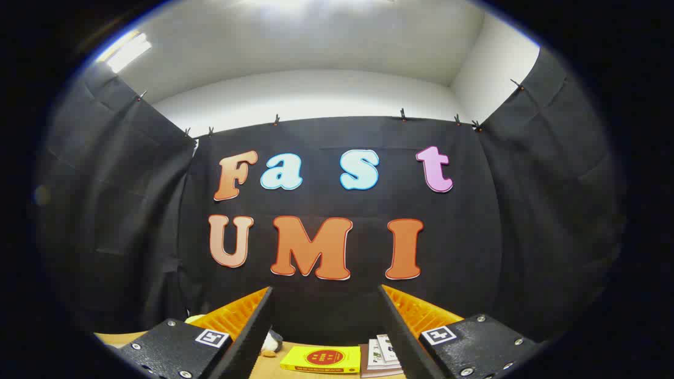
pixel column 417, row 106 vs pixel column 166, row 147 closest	pixel column 166, row 147
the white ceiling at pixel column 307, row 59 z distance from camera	2.0 m
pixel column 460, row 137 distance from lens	1.0 m
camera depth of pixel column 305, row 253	0.9 m
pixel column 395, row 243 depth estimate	0.8 m
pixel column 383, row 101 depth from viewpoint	1.9 m
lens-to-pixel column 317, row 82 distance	2.0 m
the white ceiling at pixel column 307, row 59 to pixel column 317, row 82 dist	0.5 m
